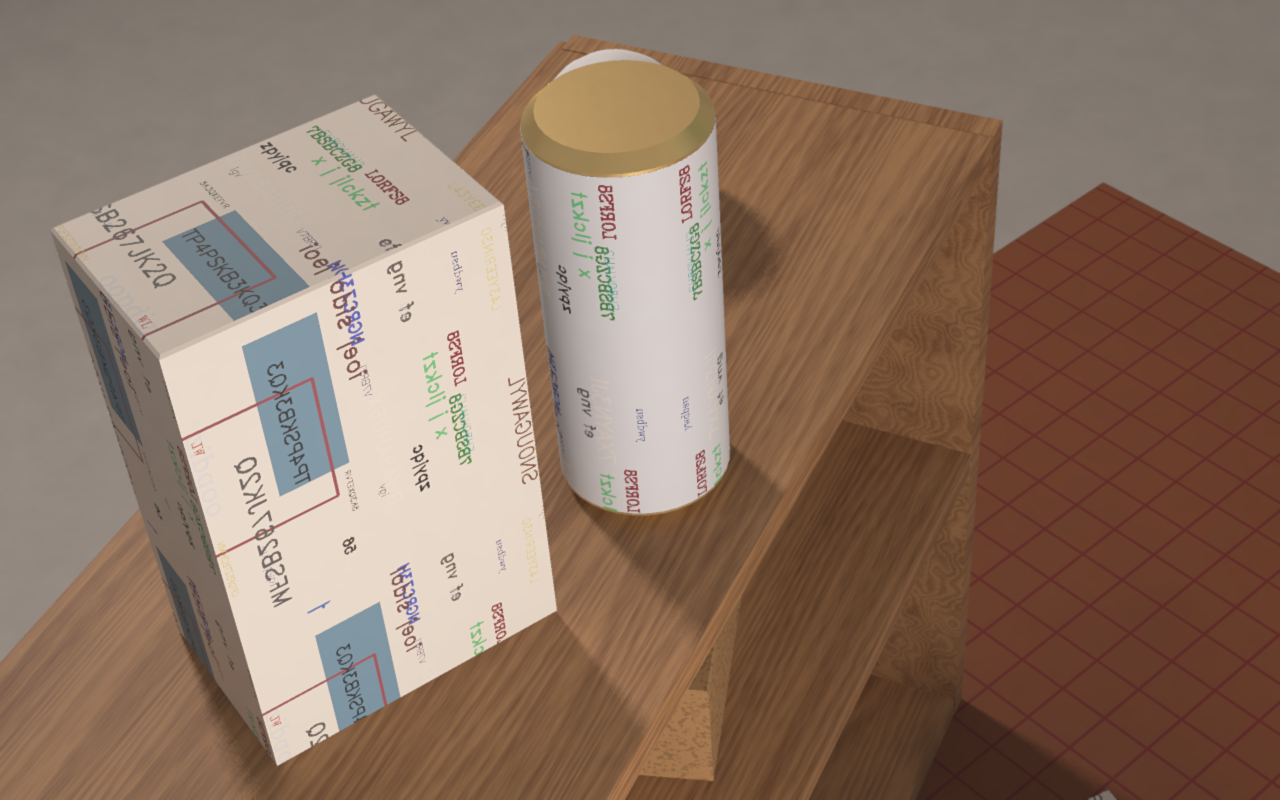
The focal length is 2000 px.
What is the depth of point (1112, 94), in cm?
259.5
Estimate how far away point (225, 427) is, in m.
0.471
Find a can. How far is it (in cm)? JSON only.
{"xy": [631, 282], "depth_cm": 54.5}
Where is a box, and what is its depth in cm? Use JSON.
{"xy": [321, 414], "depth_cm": 48.6}
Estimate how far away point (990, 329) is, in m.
1.188
